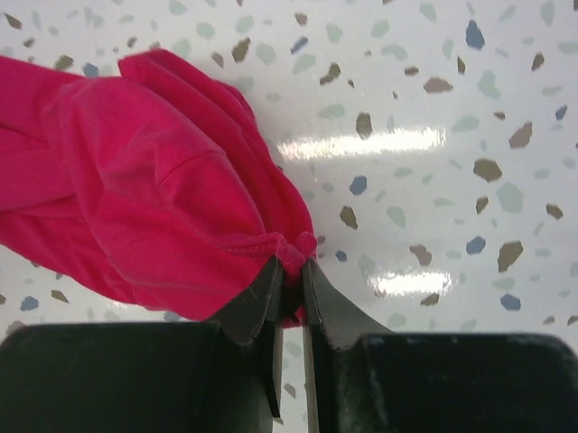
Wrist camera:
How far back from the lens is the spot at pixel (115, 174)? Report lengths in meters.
Roughly 0.213 meters
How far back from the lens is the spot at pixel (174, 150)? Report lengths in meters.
Roughly 0.182 meters
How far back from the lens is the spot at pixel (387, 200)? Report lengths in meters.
Roughly 0.274 meters
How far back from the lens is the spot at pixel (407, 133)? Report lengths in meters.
Roughly 0.269 meters
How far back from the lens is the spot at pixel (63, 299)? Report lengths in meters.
Roughly 0.308 meters
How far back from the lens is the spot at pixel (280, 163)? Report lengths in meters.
Roughly 0.281 meters
